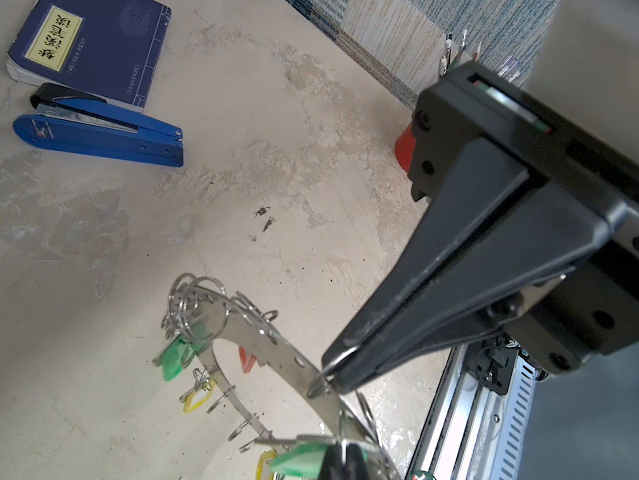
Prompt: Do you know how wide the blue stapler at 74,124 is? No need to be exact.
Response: about 59 mm

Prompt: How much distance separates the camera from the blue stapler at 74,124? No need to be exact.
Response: about 349 mm

